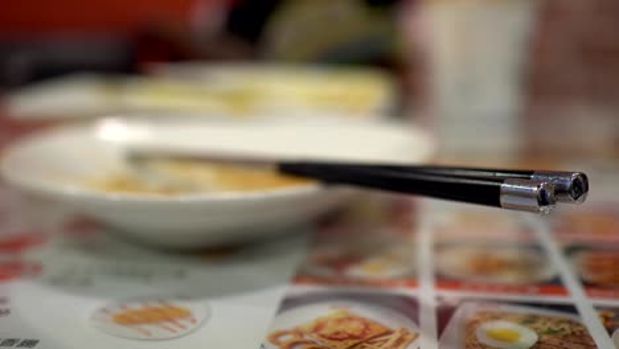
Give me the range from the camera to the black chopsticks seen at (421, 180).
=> 31.3 centimeters.
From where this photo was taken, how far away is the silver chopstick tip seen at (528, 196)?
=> 27.9 centimeters.
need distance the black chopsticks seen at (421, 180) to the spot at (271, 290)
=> 8.5 centimeters.
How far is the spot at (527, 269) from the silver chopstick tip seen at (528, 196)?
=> 10.2 centimeters.
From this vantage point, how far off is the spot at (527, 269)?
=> 37.3 centimeters.
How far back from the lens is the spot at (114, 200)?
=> 35.2 centimeters.
